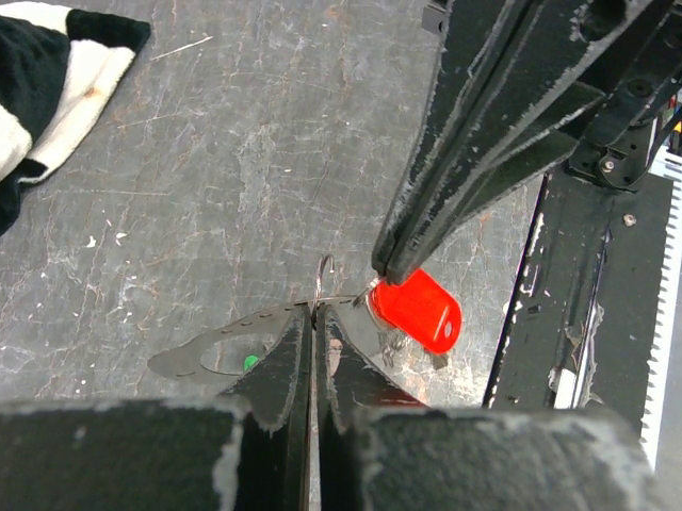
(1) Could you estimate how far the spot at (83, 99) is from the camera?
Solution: 42.5 cm
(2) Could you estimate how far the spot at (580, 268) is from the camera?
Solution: 40.8 cm
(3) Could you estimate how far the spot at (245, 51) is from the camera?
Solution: 47.8 cm
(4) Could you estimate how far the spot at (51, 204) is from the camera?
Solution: 39.6 cm
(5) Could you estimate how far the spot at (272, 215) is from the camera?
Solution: 40.8 cm
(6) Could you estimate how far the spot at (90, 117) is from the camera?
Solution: 42.3 cm
